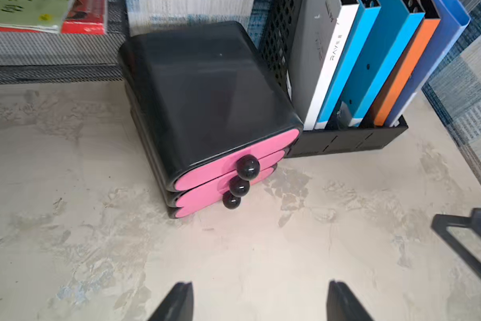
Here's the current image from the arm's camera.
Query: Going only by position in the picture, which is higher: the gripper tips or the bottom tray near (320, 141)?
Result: the bottom tray near (320, 141)
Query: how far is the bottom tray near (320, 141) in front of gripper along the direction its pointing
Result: approx. 38 cm
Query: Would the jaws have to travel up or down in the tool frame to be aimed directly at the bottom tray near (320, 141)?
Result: down
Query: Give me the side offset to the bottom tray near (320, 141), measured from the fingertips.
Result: right by 10 cm
